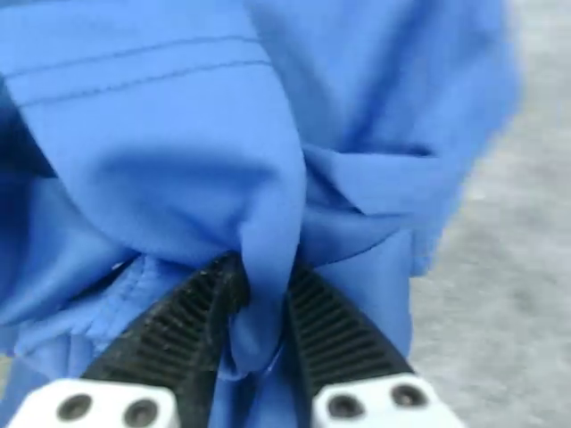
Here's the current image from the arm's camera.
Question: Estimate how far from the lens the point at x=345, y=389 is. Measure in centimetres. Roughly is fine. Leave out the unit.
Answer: 8

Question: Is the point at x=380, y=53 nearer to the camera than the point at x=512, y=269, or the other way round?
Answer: point at x=380, y=53

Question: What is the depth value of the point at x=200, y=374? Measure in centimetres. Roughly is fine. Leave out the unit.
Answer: 9

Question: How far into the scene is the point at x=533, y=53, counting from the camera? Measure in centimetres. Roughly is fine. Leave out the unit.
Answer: 11

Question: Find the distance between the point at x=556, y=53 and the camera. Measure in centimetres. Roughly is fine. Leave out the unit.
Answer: 11

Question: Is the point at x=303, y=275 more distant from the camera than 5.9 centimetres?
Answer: Yes.

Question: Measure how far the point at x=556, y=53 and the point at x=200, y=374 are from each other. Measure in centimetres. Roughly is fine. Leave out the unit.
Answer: 13

